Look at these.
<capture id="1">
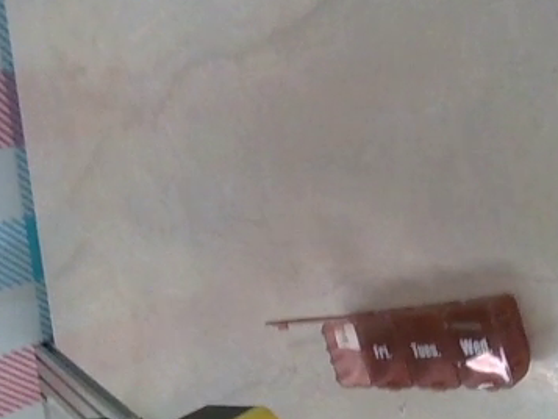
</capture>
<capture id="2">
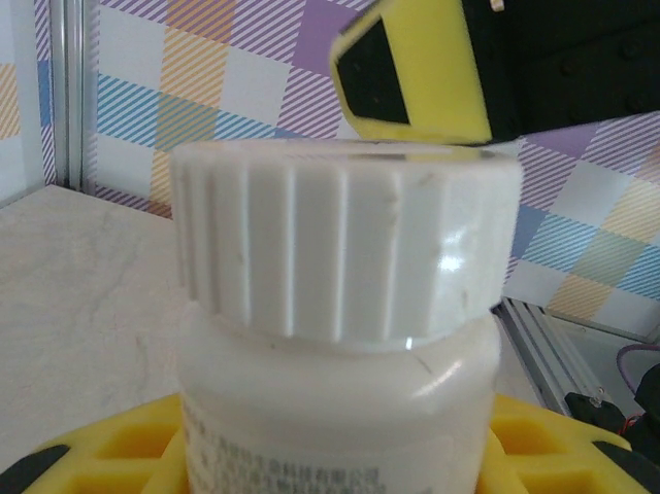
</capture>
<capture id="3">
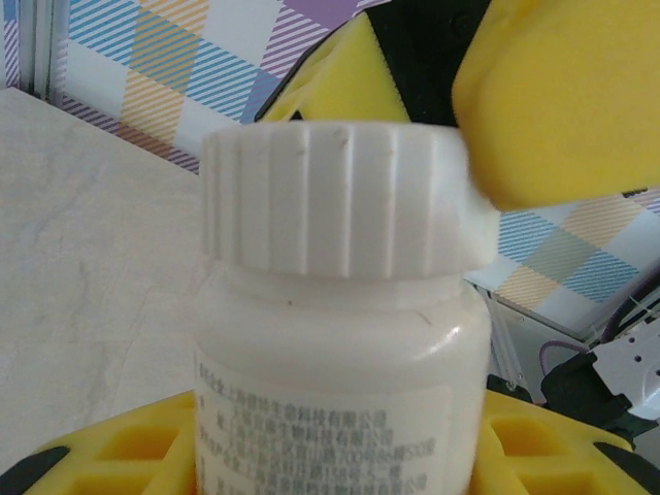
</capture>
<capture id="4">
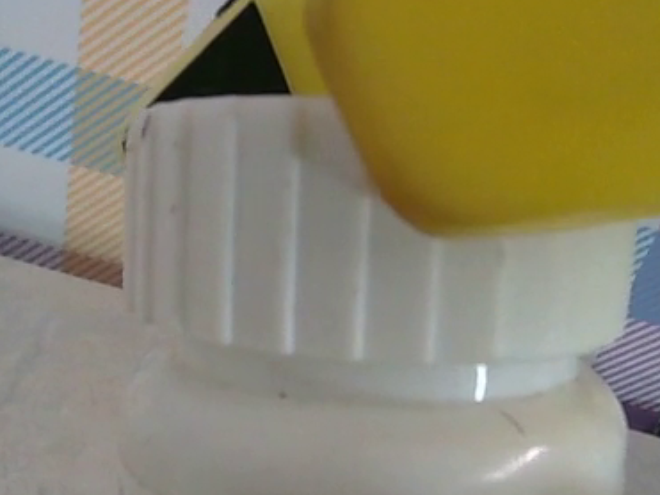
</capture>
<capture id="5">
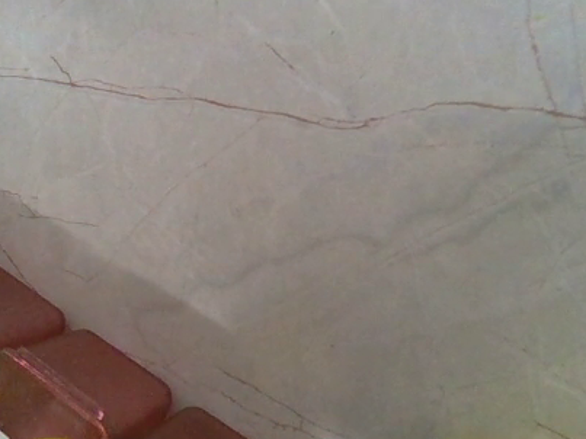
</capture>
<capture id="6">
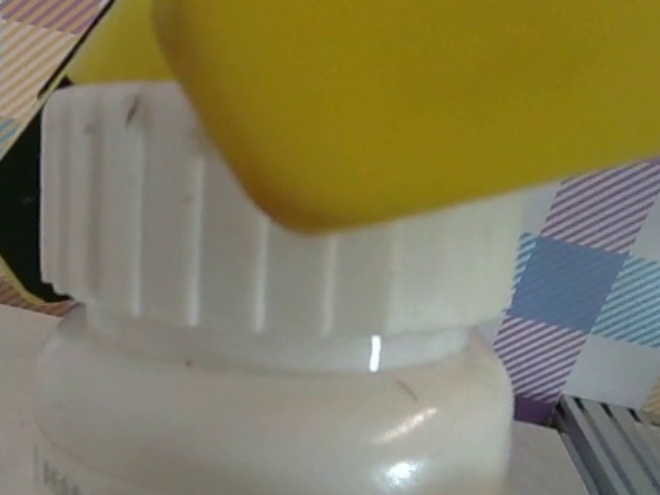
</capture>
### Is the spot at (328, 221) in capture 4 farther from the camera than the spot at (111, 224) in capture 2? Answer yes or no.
No

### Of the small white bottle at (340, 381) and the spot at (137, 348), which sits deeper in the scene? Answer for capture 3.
spot at (137, 348)

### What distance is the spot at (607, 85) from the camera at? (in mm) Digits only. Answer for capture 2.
119

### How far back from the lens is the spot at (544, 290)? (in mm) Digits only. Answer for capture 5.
86

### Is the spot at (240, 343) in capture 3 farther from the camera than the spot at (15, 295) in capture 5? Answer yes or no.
No

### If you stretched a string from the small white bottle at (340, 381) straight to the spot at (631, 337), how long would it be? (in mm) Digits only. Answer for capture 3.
446

